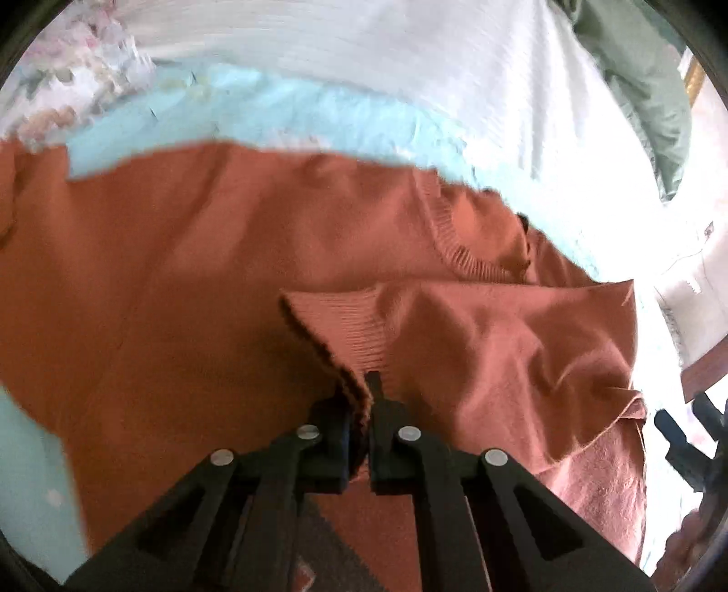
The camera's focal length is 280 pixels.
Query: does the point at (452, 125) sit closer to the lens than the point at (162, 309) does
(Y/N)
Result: N
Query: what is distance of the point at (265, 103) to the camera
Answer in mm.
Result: 228
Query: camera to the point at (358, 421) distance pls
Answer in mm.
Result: 89
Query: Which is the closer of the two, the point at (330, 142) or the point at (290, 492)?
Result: point at (290, 492)
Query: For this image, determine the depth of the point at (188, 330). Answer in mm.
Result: 118
